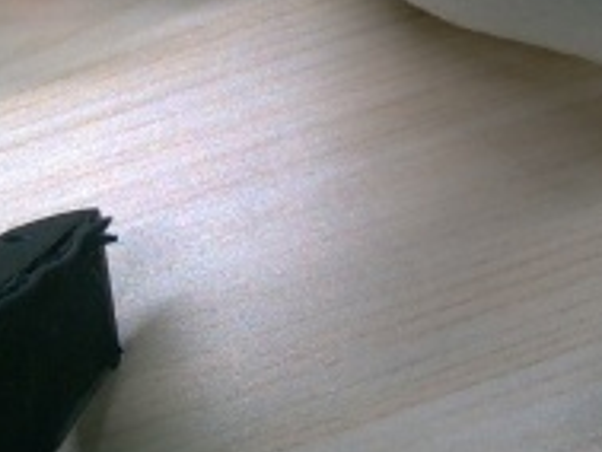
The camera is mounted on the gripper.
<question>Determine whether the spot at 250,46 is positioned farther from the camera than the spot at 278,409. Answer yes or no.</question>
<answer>Yes</answer>
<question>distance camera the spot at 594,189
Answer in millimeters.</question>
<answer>~106 mm</answer>
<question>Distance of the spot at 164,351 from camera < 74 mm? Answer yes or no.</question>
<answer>No</answer>
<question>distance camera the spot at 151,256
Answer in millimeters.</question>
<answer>~111 mm</answer>
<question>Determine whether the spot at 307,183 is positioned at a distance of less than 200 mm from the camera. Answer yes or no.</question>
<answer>Yes</answer>
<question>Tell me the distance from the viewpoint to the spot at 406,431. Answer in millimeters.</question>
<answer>~96 mm</answer>
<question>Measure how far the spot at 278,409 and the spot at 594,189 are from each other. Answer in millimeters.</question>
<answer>~60 mm</answer>
